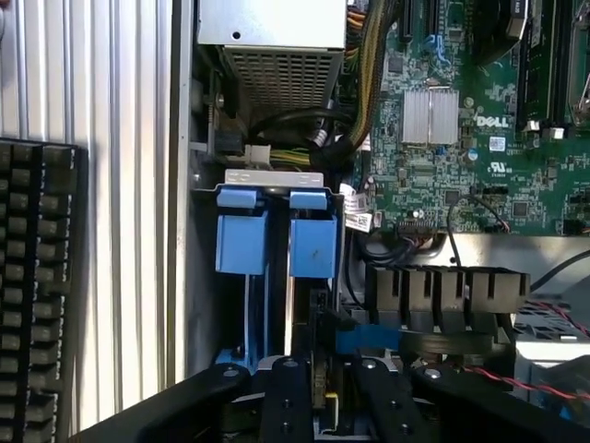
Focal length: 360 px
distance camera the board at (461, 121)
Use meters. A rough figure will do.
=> approx. 0.30 m
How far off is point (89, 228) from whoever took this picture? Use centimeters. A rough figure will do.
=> approx. 33 cm
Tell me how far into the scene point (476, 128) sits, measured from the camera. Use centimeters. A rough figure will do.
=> approx. 30 cm
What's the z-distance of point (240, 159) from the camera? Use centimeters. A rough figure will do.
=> approx. 21 cm
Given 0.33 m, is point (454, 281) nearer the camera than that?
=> yes
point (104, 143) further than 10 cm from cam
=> yes
